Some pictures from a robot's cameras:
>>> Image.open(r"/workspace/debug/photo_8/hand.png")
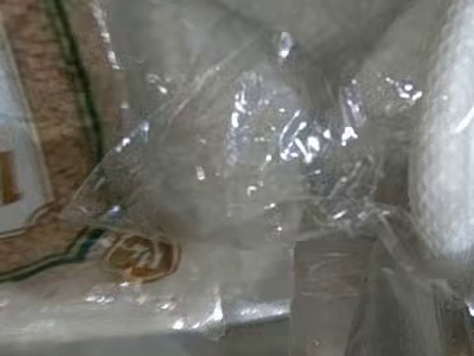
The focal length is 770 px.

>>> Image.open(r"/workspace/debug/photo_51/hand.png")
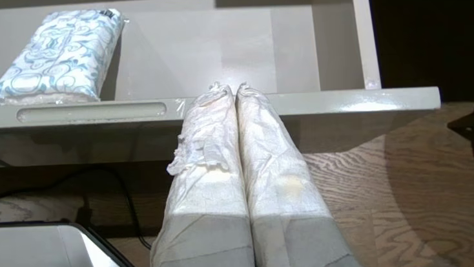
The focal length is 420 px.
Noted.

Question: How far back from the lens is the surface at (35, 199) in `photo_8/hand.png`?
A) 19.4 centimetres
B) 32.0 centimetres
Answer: A

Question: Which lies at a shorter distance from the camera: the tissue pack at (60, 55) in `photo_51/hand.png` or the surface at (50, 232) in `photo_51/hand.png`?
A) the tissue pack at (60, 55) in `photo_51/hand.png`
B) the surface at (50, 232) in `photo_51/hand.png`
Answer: A

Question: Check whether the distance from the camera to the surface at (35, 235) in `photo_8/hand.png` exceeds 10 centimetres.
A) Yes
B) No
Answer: A

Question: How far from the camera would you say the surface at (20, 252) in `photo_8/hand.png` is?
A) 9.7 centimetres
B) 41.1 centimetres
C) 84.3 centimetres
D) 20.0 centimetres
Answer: D

